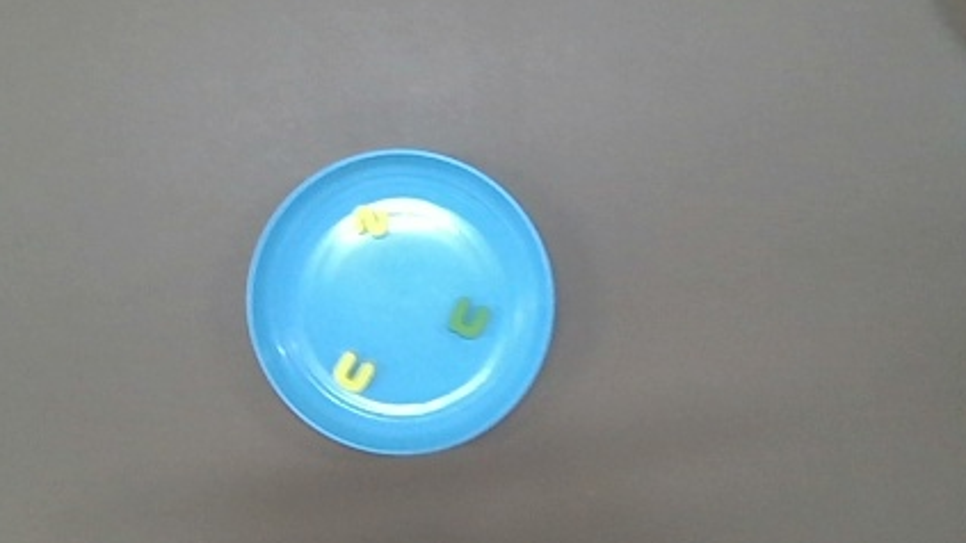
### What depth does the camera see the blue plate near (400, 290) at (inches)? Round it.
23 in.

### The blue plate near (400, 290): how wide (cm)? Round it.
20 cm.

